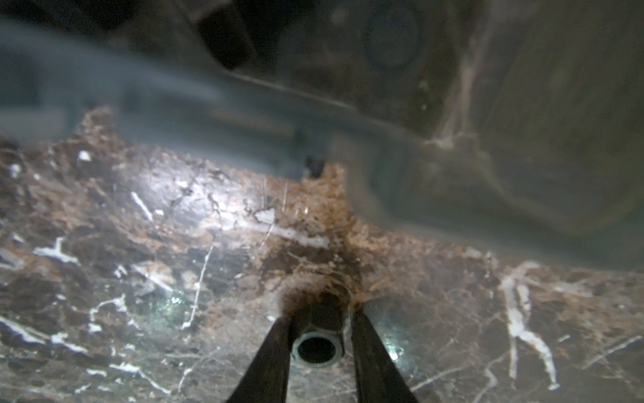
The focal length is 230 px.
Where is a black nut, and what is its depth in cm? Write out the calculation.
Position in the image: (318, 321)
Endpoints: (291, 335), (343, 335)
Size in the image = 343 - 291 = 52 px
True size: about 2.0 cm
Depth = focal length * true size / size in the image = 230 * 2.0 / 52 = 8.8 cm
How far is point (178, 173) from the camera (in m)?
0.073
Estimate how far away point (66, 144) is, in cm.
7.0
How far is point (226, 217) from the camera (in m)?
0.079
